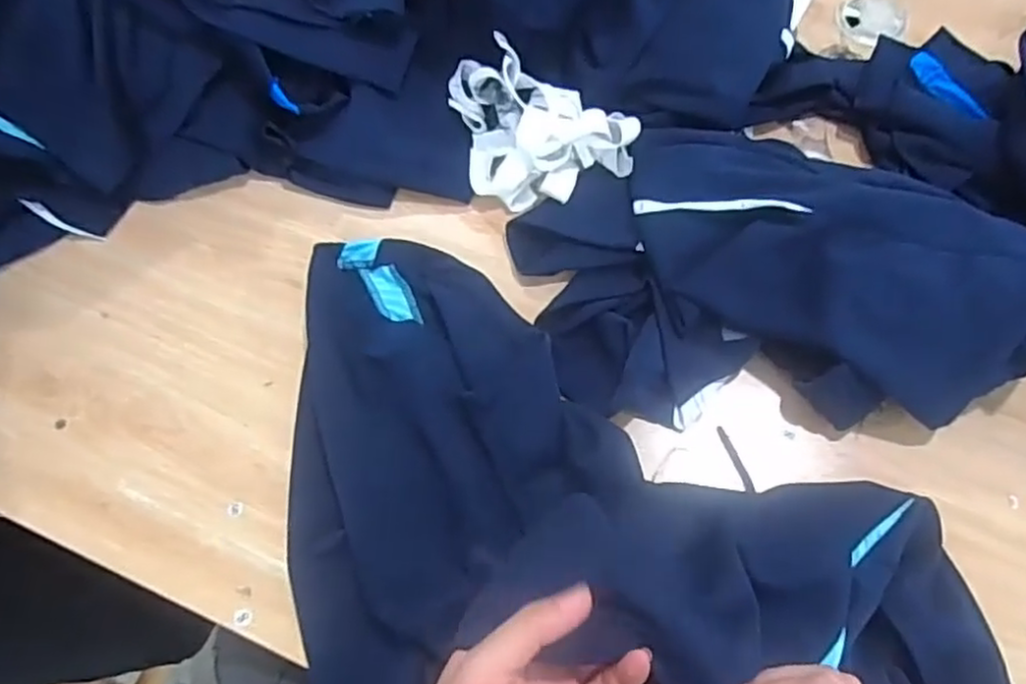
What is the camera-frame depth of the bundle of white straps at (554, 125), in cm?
56.3
